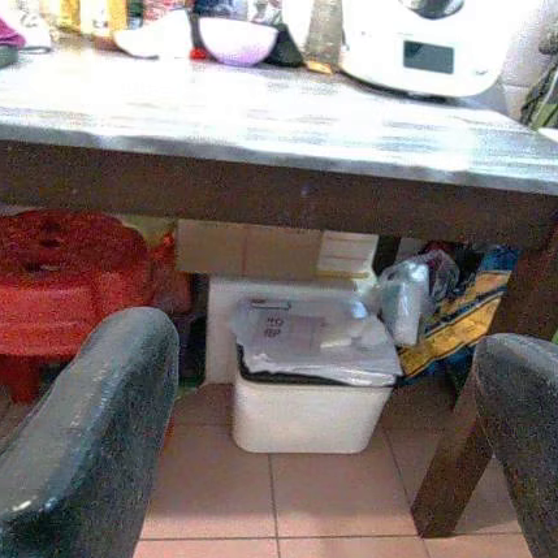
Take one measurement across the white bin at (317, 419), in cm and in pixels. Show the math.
True size ≈ 29.7 cm
Edge pixels: (233, 408), (375, 427)
Size in pixels = sqrt((375 - 233)^2 + (427 - 408)^2) = 143 px
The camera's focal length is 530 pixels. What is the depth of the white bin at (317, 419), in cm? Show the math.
Depth = focal length * true size / size in pixels = 530 * 29.7 / 143 = 110.1 cm
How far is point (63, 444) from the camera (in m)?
0.062
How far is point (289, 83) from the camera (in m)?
0.846
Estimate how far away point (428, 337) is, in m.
1.127
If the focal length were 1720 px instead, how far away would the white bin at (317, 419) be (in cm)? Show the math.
Depth = focal length * true size / size in pixels = 1720 * 29.7 / 143 = 357.2 cm
